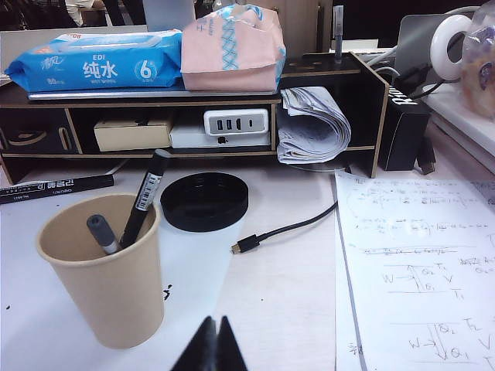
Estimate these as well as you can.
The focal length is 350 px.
If the lens is focused on the black round lid, should I tell the photographer to turn the focus nearer or farther to sharpen the cup?
=> nearer
Would a rightward swipe starting at the black round lid, as seen by the camera, head toward the cup?
=> no
To grab the black round lid from the side while staying clear of the cup, approach from its right or left side, camera's view?
=> right
Suppose both were swapped for identical balls at the same spots. Which ball would appear larger, the cup or the black round lid?
=> the cup
With image rows numbered from the top starting at zero, is the row number of the black round lid smaller than that of the cup?
=> yes
